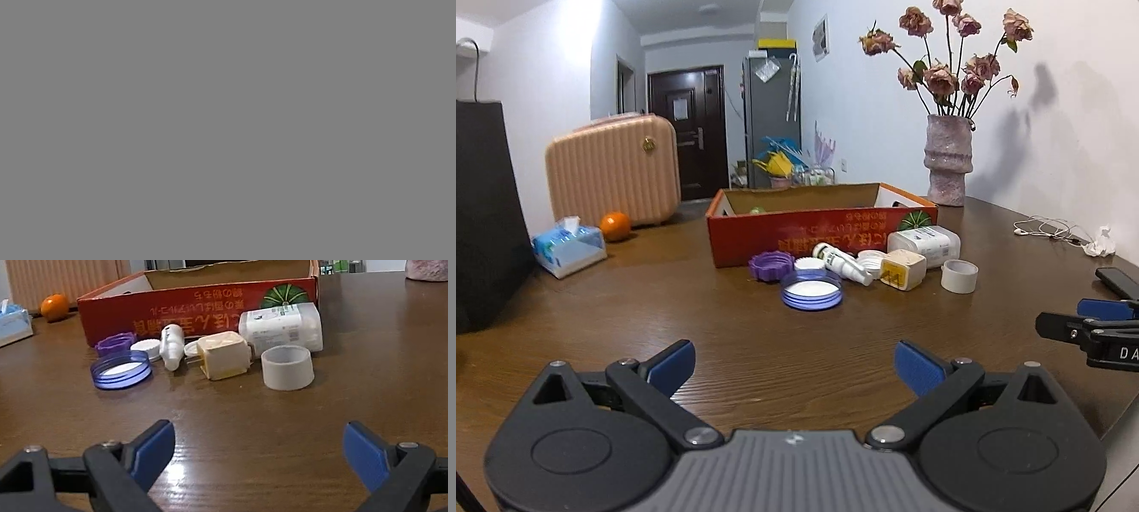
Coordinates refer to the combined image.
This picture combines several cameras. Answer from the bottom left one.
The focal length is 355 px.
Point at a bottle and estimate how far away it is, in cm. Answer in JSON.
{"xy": [172, 347], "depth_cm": 36.2}
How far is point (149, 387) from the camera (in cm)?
33.2
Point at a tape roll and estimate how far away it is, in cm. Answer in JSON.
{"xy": [287, 367], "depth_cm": 29.1}
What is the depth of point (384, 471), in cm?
9.2
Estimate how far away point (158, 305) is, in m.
0.427
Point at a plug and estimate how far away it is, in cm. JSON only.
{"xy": [224, 362], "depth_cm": 32.9}
